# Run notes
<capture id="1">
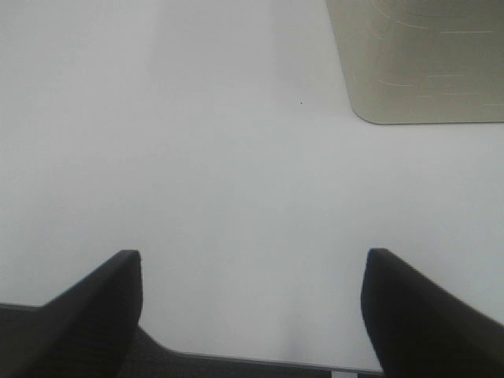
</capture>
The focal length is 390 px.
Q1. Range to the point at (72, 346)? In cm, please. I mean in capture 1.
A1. approximately 7.6 cm

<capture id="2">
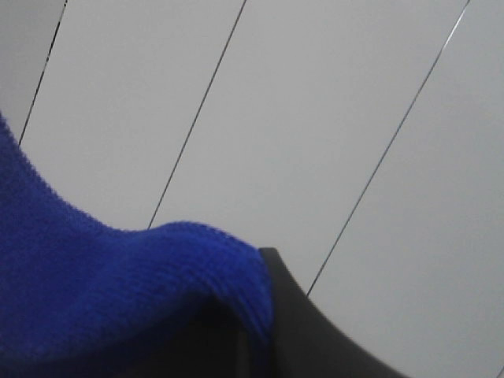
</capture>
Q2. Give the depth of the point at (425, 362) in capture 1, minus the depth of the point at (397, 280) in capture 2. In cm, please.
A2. -67.4 cm

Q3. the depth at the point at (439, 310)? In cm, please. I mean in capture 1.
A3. approximately 8.3 cm

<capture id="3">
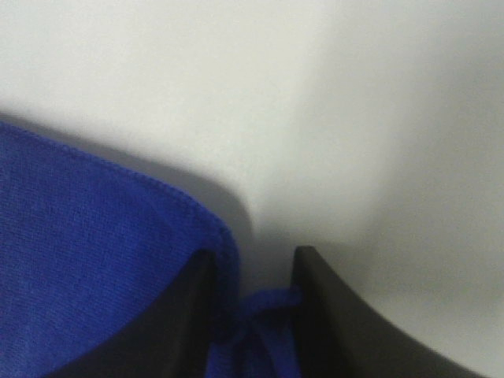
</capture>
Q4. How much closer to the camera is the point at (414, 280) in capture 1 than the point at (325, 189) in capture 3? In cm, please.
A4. 2.0 cm

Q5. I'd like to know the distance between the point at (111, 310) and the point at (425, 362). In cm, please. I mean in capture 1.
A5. approximately 7.2 cm

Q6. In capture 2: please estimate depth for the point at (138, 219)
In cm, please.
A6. approximately 80.3 cm

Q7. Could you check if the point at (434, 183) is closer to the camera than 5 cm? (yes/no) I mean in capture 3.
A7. no

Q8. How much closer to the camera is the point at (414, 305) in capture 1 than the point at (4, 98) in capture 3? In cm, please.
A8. 4.4 cm

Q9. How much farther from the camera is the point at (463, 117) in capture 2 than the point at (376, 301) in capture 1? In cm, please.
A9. 58.6 cm

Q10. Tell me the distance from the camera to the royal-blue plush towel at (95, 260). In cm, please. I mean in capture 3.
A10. approximately 11.5 cm

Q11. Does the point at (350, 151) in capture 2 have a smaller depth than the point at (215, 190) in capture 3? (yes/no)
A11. no

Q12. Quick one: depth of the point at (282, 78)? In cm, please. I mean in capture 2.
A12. approximately 72.0 cm

